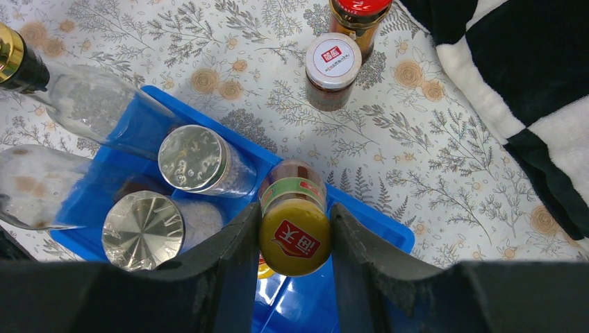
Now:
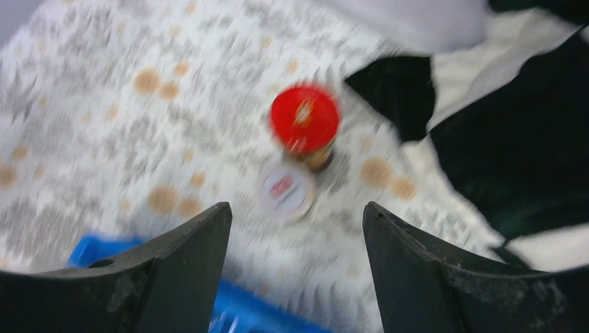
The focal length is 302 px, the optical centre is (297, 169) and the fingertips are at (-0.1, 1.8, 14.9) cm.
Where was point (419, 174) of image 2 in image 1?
[452, 72]
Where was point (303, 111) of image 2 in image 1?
out of view
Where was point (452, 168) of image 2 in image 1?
[484, 62]
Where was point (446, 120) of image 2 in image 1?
[486, 16]
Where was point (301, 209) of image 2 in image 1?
[348, 75]
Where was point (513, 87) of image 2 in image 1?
out of view
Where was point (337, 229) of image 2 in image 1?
[370, 118]
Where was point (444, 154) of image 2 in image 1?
[478, 50]
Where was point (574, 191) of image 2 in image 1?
out of view
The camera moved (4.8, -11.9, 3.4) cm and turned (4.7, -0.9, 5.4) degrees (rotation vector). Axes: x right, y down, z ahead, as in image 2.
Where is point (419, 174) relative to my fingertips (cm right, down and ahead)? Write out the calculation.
Same point in image 1: (452, 72)
Lens distortion: small
Corrected for the turn = (452, 72) rotated by (-4.7, 0.9, -5.4) degrees = (446, 84)
Shift in y = 84 - 174 = -90 px
Pixels from centre = 84 - 169 = -85 px
Depth = (focal length * move down - pixels from centre * move ahead) / shift = (302 * (-11.9) - (-85) * 3.4) / (-90) = (-3593.8 - (-289)) / (-90) = -3304.8 / (-90) = 36.7 cm
Right of the camera ≈ 15.0 cm
Down from the camera ≈ 0.6 cm
Offset = (right, down, depth) - fingertips = (15.0, 0.6, 36.7) - (-0.1, 1.8, 14.9) = (15.1, -1.2, 21.8) cm
Between the fingers? no
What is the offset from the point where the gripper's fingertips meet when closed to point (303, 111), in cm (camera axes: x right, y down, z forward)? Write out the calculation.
Same point in image 1: out of view, so can't triangulate
Estimated depth ≈ 27.4 cm
Right of the camera = (x - centre x) * depth / focal length = (303 - 297) * 27.4 / 302 = 0.5 cm
Down from the camera = (y - centre y) * depth / focal length = (111 - 169) * 27.4 / 302 = -5.3 cm
Offset = (right, down, depth) - fingertips = (0.5, -5.3, 27.4) - (-0.1, 1.8, 14.9) = (0.6, -7.1, 12.5) cm
Between the fingers? no
